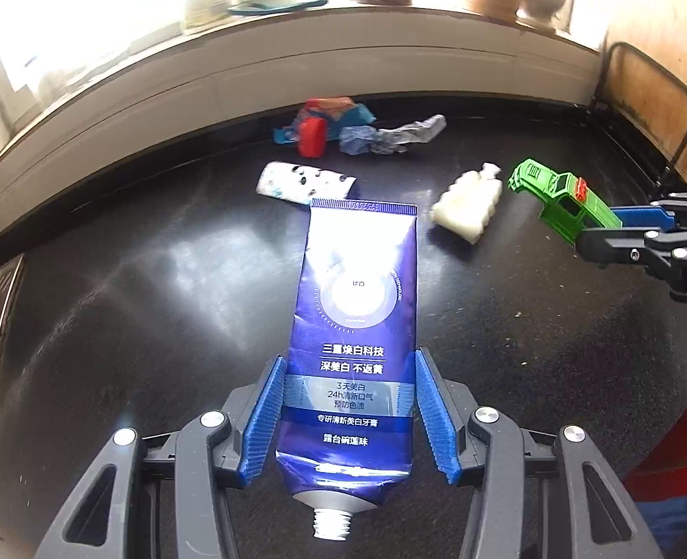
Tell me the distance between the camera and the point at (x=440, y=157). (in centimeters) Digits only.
34.5
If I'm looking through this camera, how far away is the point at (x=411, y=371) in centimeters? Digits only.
11.3
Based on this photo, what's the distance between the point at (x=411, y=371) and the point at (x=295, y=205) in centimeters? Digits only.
23.6
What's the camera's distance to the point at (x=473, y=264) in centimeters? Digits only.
26.0
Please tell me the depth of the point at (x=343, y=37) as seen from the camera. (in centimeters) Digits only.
29.2
